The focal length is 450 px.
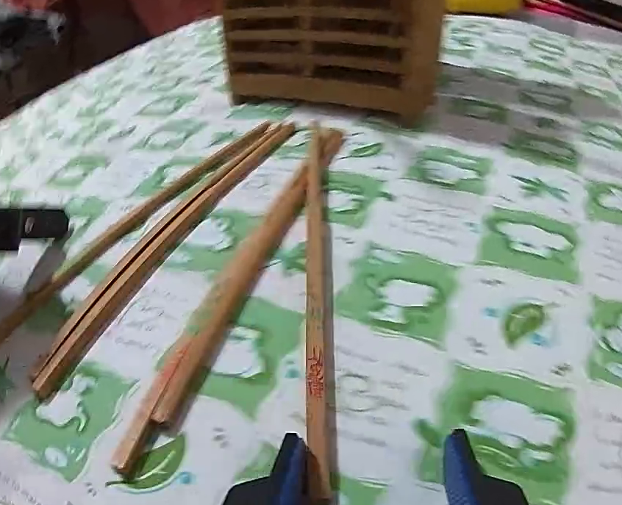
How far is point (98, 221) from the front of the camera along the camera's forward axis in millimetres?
228

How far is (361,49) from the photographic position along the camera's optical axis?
0.262 m

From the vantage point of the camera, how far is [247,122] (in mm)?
298

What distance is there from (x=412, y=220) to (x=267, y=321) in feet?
0.266

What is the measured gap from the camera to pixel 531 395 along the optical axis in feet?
0.411

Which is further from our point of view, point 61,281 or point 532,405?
point 61,281

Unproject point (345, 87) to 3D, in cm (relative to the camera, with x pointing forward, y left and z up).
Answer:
(28.1, -1.9, 10.8)

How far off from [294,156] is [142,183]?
0.294 feet

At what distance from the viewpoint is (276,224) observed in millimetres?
202

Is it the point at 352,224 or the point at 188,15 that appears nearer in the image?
the point at 352,224

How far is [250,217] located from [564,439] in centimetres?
16.1

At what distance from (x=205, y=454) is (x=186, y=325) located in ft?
0.179

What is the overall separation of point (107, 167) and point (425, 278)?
0.721 ft

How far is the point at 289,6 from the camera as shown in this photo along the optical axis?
0.865 ft

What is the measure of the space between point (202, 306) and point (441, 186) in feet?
0.418

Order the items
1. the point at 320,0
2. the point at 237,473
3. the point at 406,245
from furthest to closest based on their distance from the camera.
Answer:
the point at 320,0
the point at 406,245
the point at 237,473

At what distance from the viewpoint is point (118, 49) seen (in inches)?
88.05

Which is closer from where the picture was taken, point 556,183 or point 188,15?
point 556,183

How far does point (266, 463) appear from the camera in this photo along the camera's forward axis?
12.0 centimetres

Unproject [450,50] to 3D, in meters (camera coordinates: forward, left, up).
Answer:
(0.409, -0.130, 0.209)

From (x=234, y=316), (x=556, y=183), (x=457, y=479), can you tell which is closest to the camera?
(x=457, y=479)

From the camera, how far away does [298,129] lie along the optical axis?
0.280 metres

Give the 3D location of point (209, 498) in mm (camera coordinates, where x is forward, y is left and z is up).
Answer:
(113, 31, -68)
